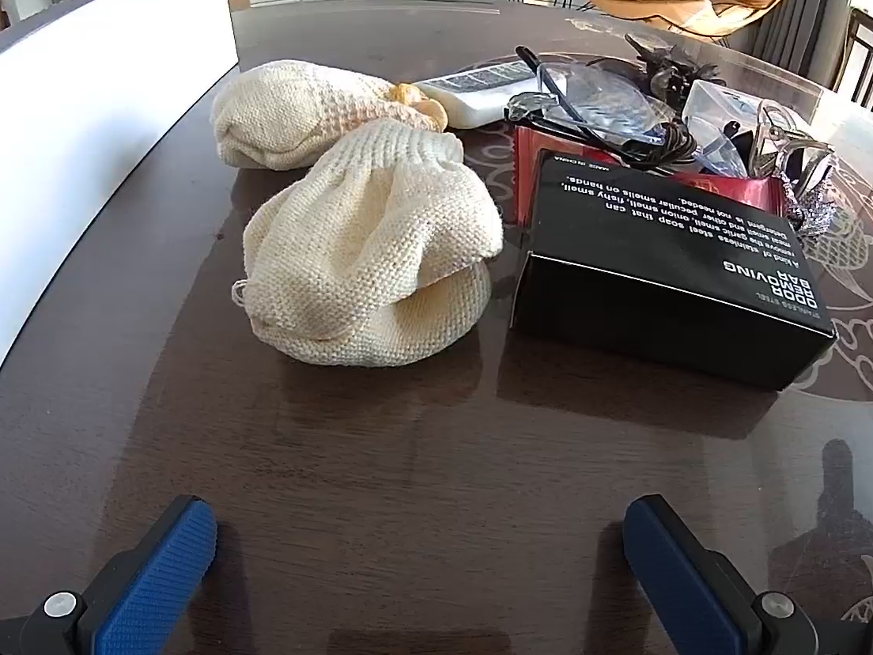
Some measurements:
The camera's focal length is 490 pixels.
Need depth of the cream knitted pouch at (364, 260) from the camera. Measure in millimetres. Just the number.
113
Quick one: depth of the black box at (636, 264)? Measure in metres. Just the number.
0.119
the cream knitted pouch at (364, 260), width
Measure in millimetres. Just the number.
71
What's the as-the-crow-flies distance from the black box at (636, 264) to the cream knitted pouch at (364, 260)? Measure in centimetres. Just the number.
7.1
